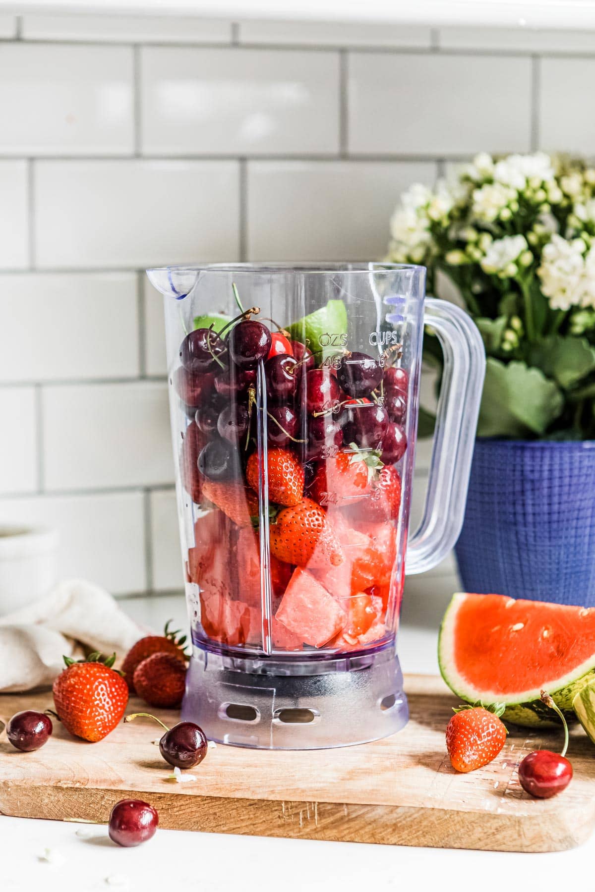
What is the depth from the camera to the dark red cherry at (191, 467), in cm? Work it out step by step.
Opposite edges: (196, 423), (190, 497)
Actual size across the view ≈ 3.8 cm
Size in the image = sqrt((196 - 190)^2 + (497 - 423)^2) = 74 px
Focal length ≈ 2070 px
Depth = focal length * actual size / size in the image = 2070 * 3.8 / 74 = 106.3 cm
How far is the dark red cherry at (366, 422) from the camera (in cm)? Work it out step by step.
Opposite edges: (343, 426), (387, 426)
Actual size across the view ≈ 2.2 cm
Size in the image = 387 - 343 = 44 px
Depth = focal length * actual size / size in the image = 2070 * 2.2 / 44 = 103.5 cm
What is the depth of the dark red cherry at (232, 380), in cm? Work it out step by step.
Opposite edges: (213, 381), (255, 381)
Actual size across the view ≈ 2.1 cm
Size in the image = 255 - 213 = 42 px
Depth = focal length * actual size / size in the image = 2070 * 2.1 / 42 = 103.5 cm
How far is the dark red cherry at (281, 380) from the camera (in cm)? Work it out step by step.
Opposite edges: (281, 354), (281, 401)
Actual size across the view ≈ 2.3 cm
Size in the image = 401 - 354 = 47 px
Depth = focal length * actual size / size in the image = 2070 * 2.3 / 47 = 101.3 cm
